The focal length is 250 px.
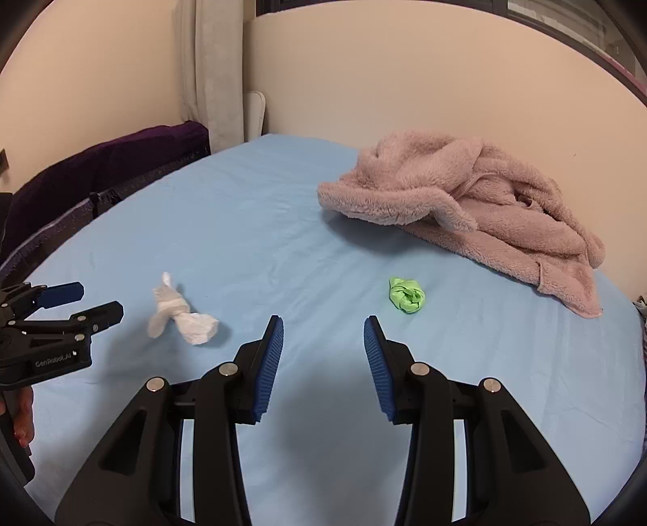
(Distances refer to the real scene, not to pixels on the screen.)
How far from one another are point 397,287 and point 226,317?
0.672 feet

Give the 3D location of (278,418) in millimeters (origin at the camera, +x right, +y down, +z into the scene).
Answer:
(-42, 145, 195)

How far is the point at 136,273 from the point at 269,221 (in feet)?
0.794

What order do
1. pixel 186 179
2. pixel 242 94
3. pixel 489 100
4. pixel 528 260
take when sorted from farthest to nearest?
pixel 242 94 → pixel 186 179 → pixel 489 100 → pixel 528 260

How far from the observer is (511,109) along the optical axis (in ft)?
1.168

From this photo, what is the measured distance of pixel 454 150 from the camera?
0.970 feet

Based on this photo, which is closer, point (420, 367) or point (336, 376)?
point (420, 367)

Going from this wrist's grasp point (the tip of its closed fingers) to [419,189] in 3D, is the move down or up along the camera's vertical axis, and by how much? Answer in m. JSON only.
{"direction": "up", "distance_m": 0.115}

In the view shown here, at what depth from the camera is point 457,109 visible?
446 millimetres

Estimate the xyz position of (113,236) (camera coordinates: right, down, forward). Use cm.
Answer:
(-43.9, -5.1, 38.5)

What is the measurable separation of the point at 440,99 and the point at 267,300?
58.1cm

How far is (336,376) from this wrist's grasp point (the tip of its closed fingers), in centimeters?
12.6

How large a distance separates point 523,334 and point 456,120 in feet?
1.602

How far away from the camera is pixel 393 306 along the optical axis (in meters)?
0.290

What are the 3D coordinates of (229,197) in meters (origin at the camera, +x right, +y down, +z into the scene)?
(-0.188, -0.127, 0.467)

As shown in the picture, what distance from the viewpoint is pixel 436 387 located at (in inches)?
2.67

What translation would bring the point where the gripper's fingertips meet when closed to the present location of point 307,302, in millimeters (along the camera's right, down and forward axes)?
(-19, 13, 164)

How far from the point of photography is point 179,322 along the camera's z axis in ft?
0.798

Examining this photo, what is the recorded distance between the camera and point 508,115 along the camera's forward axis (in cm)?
37.1

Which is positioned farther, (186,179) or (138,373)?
(186,179)

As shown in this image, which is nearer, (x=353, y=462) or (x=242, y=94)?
(x=353, y=462)

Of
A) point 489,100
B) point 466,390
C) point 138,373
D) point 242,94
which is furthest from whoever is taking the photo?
point 242,94

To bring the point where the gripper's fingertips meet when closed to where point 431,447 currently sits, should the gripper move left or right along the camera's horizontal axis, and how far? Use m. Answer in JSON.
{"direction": "right", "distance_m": 0.026}

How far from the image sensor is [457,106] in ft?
1.450

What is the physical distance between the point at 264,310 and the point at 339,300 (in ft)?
0.295

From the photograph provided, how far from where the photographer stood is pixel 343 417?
0.647 feet

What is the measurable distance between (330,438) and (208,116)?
94.9 cm
